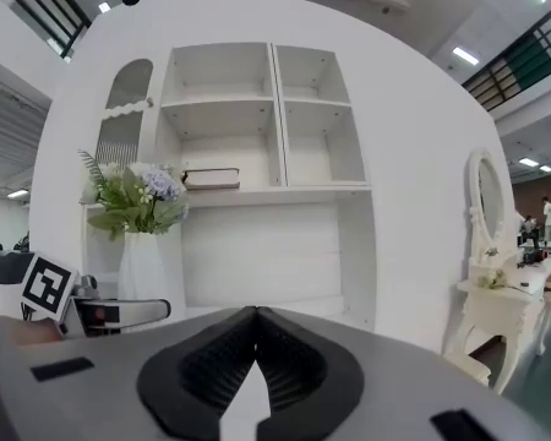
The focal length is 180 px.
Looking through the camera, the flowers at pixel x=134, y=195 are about 222 millimeters away.
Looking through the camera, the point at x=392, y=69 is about 931 millimeters away.
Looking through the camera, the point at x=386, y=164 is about 832 millimeters away.
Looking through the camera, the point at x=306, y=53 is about 632 millimeters away.
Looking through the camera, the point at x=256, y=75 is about 752 millimeters away.
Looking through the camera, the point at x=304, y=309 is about 767 millimeters away.
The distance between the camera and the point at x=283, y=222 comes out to 799 millimeters.
